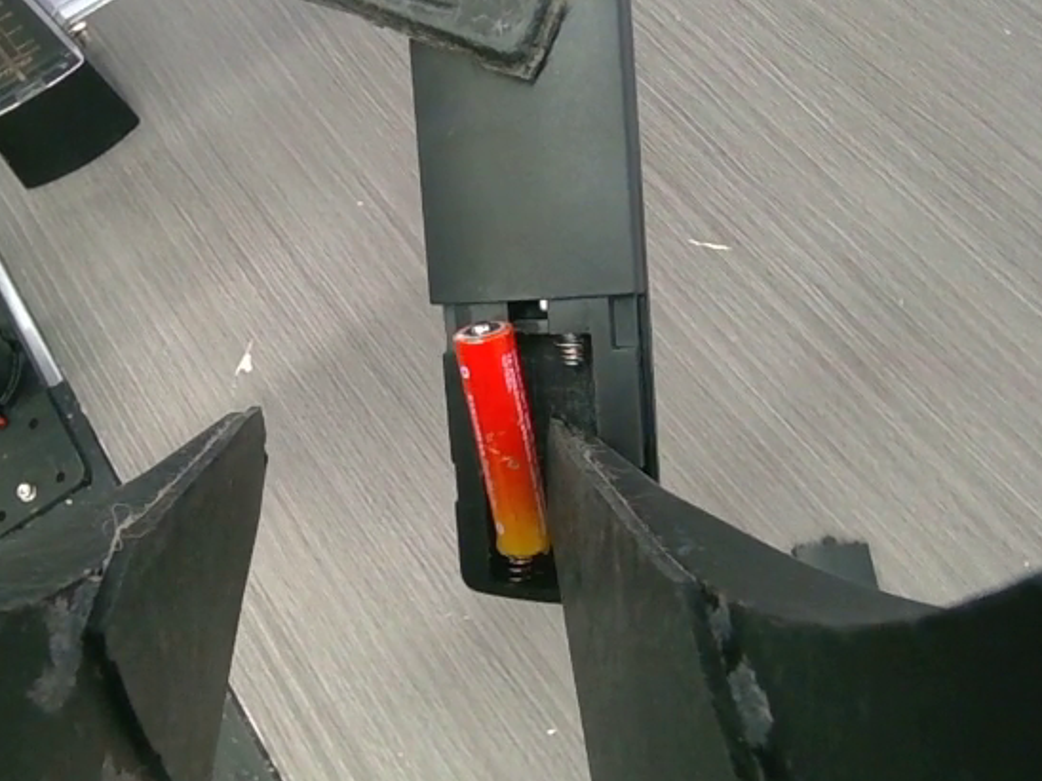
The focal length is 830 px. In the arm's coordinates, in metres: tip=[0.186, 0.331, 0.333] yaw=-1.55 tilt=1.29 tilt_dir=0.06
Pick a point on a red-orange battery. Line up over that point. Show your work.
Red-orange battery: at (483, 342)
Going straight down, the gripper lands at: (478, 610)
Error right in the picture ≈ 0.015 m
Error up in the picture ≈ 0.012 m
Picture right, in the arm's axes = (cos(yaw), sin(yaw)) = (cos(-1.55), sin(-1.55)) = (0.021, -1.000)
Picture up, in the arm's axes = (-sin(yaw), cos(yaw)) = (1.000, 0.021)
Move = error right * picture right + error up * picture up = 0.015 * (0.021, -1.000) + 0.012 * (1.000, 0.021) = (0.012, -0.015) m
Target = tip + move = (0.186, 0.331) + (0.012, -0.015) = (0.198, 0.316) m
Distance to move = sqrt(0.012^2 + (-0.015)^2) = 0.019 m
Lined up already (within 0.02 m)? 0.019 < 0.02, so yes
